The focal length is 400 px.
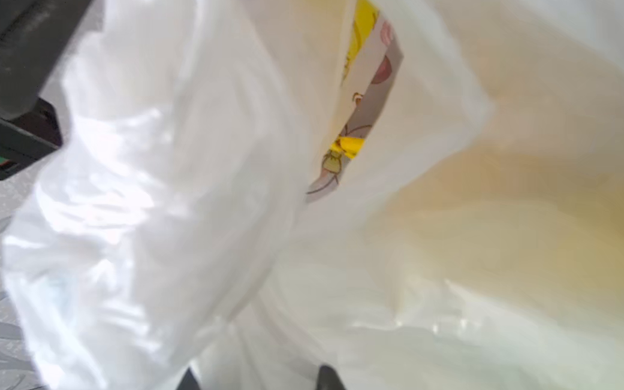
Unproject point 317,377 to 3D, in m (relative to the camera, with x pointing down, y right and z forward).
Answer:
(0.037, 0.000, 0.095)

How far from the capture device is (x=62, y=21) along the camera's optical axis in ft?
0.328

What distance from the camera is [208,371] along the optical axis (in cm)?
8.3

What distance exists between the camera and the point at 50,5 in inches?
3.73

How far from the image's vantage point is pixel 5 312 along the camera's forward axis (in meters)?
0.559

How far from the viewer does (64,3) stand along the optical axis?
9.7 cm

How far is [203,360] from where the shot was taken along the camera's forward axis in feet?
0.269

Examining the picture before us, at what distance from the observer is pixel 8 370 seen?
615 mm

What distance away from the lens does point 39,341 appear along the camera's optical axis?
7.0cm

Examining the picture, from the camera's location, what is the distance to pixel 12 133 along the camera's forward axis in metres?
0.112
